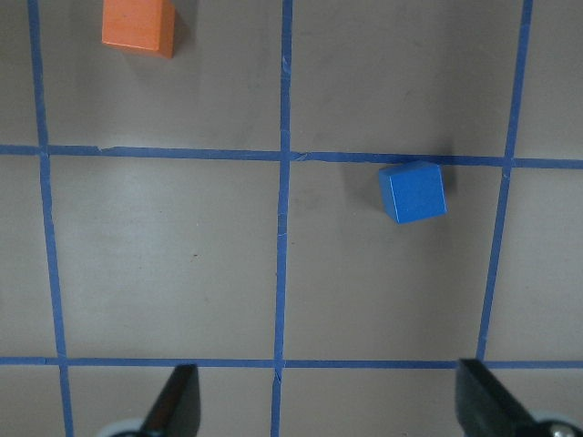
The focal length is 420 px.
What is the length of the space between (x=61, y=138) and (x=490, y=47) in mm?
440

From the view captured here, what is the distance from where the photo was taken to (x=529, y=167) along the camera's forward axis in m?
0.450

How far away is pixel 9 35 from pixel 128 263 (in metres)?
0.250

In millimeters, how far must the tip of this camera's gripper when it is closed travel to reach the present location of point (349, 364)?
356

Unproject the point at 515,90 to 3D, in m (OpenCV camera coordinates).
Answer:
(0.226, -0.131, 0.432)

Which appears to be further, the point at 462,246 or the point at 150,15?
the point at 462,246

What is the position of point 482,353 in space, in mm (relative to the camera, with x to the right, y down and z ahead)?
(222, 159, 496)

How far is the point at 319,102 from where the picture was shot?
42.7 cm

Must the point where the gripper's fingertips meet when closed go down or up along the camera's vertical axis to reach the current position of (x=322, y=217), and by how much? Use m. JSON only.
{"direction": "up", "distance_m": 0.059}

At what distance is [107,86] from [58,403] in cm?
36.5

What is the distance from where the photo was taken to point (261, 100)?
1.394ft

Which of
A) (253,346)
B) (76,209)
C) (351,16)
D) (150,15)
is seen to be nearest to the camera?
(150,15)

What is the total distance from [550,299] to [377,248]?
0.699 ft

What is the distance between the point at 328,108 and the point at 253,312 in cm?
23.6

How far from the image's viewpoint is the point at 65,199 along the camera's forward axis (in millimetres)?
440

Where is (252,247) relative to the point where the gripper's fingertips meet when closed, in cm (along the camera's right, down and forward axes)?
(-5.6, -2.7, 29.8)

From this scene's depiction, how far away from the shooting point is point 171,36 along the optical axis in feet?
1.315

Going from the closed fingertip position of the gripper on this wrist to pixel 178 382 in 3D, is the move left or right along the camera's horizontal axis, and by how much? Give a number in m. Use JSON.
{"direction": "left", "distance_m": 0.047}

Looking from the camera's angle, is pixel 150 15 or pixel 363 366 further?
pixel 363 366

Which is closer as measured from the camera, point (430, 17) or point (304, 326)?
point (430, 17)

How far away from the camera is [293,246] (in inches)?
18.09

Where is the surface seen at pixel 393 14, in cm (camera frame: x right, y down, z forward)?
(9.7, -19.9, 41.2)

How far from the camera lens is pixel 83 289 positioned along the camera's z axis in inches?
18.19

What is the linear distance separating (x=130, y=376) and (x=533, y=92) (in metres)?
0.536

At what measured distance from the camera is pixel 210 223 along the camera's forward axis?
0.451 meters

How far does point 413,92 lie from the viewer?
0.428 m

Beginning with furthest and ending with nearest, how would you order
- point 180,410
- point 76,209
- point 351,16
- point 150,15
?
1. point 76,209
2. point 351,16
3. point 150,15
4. point 180,410
